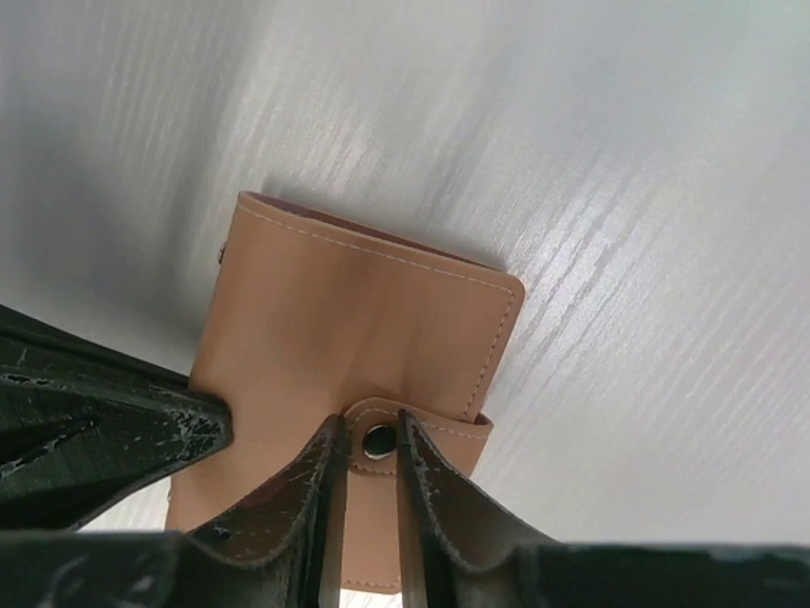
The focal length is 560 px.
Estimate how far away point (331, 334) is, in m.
0.142
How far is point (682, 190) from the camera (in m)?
0.144
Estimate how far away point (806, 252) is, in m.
0.147
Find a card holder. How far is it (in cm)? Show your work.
Pixel: (338, 315)
Opposite edges: (195, 359), (483, 441)
Span in pixels = √((483 - 195)² + (441 - 359)²) = 299 px
Real span ≈ 8.1 cm
Depth = focal length · real span / span in pixels = 560 · 8.1 / 299 = 15.2 cm
